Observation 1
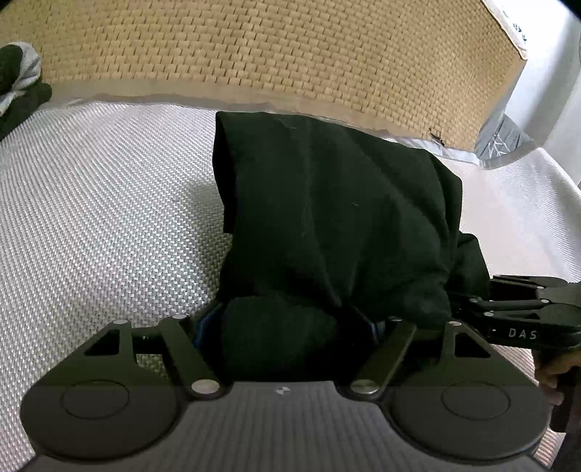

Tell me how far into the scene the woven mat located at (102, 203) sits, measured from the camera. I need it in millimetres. In camera coordinates, the woven mat located at (102, 203) has a depth of 156 millimeters.
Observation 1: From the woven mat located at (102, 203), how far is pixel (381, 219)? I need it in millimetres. The woven mat located at (102, 203) and pixel (381, 219) are 184 millimeters apart.
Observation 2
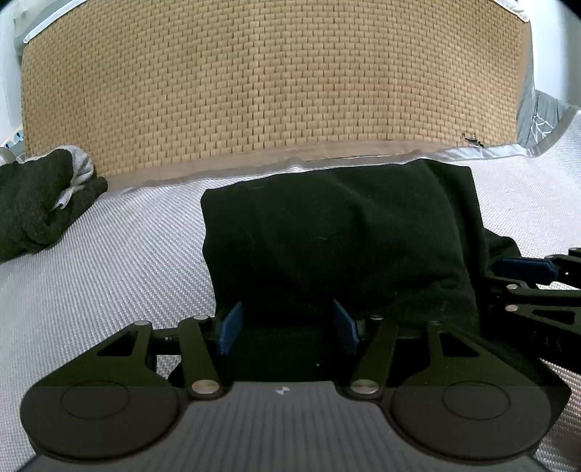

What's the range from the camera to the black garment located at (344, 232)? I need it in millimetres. The black garment located at (344, 232) has a depth from the camera of 135 millimeters.
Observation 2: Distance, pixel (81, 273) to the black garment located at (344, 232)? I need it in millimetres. In the real scene, pixel (81, 273) and the black garment located at (344, 232) are separated by 302 millimeters, point to point.
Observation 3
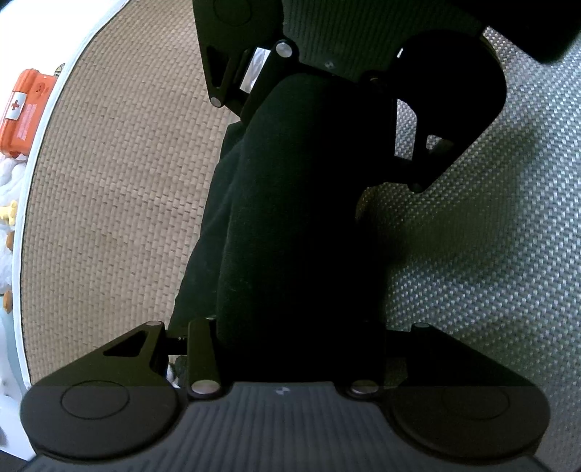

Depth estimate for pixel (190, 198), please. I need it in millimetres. Relative to the camera, pixel (190, 198) sits at a depth of 409 millimeters.
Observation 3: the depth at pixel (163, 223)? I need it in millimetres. Pixel (163, 223) has a depth from the camera of 403 millimeters.
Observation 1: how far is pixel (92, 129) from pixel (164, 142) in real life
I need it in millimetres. The distance from pixel (164, 142) to pixel (92, 129) is 87 millimeters.
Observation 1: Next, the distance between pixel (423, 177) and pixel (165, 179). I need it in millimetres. The segment joining pixel (423, 177) and pixel (165, 179) has a length of 189 millimeters.
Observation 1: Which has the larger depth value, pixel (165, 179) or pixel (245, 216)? For pixel (165, 179) versus pixel (245, 216), the deeper object is pixel (165, 179).
